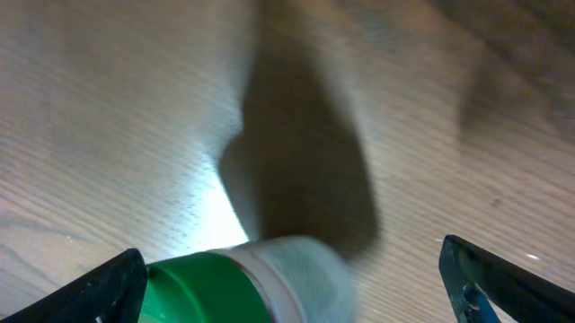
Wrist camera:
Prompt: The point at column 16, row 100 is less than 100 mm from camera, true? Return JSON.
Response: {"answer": false}

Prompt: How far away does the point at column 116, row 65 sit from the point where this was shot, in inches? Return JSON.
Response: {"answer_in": 5.3}

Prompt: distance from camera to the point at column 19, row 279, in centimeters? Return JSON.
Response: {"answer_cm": 23.1}

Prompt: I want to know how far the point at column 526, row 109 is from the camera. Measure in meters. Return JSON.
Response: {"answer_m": 0.114}

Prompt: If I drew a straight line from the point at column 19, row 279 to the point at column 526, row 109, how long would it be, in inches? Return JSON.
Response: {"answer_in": 13.7}

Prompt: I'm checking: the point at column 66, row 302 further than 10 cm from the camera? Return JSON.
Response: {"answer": false}

